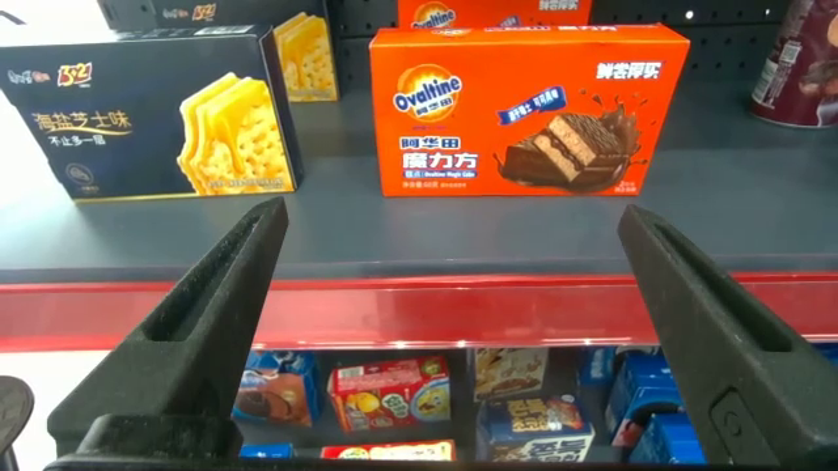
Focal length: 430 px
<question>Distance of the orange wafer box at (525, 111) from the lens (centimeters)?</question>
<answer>25.5 centimeters.</answer>
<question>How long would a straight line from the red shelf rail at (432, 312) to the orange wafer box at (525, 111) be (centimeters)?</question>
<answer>13.1 centimeters.</answer>
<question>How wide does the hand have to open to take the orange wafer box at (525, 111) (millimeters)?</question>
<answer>102 millimeters.</answer>
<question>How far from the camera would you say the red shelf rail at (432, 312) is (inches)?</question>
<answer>9.4 inches.</answer>
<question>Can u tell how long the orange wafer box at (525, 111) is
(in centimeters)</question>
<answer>17.2 centimeters.</answer>
